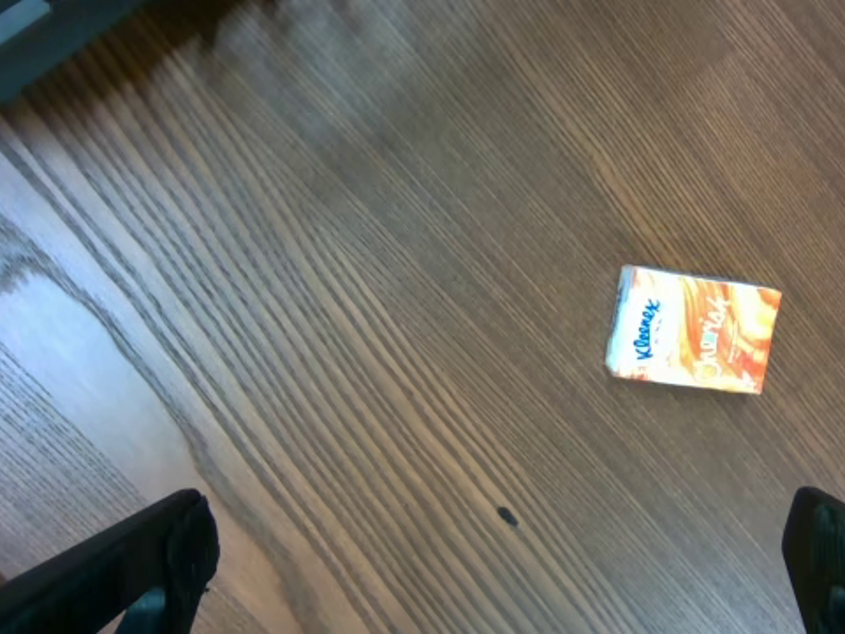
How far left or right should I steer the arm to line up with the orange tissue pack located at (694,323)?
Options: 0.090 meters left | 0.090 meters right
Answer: 0.090 meters right
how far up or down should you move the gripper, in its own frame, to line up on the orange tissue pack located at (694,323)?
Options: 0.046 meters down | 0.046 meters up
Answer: 0.046 meters down
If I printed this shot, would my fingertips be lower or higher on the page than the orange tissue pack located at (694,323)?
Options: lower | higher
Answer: lower
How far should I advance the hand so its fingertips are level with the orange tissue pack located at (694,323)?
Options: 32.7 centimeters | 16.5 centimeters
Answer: 16.5 centimeters
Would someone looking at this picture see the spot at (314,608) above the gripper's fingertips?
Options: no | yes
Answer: no
